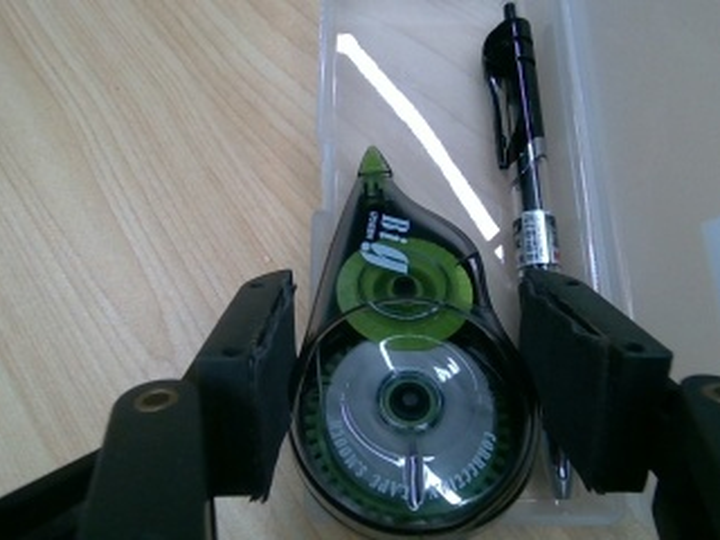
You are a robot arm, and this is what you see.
Is pixel x=246, y=304 more distant from the camera than 7 inches? True or false?
Answer:
false
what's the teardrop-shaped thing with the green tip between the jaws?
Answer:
a correction tape dispenser
What is the direct line distance between pixel x=642, y=59 and pixel x=491, y=82? Write numbers in words.
Answer:
two inches
Estimate how far from the lens pixel x=313, y=28 is. Write numbers in words.
Answer:
seven inches
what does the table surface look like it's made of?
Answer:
It looks like light wood or a wood-grain laminate.
Would you say the black pen at pixel x=523, y=145 lies more than 4 inches from where the camera is? True or false?
Answer:
true
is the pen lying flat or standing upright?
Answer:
The pen is lying flat.
